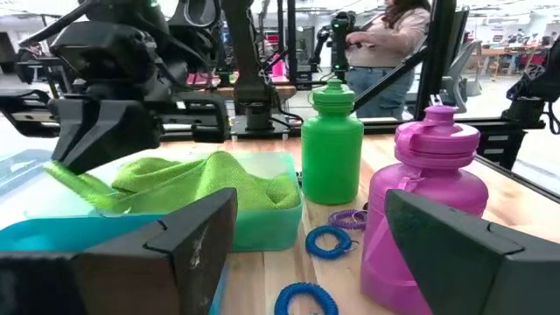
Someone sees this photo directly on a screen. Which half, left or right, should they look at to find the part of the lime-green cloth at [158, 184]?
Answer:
left
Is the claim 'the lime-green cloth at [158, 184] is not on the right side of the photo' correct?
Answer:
yes
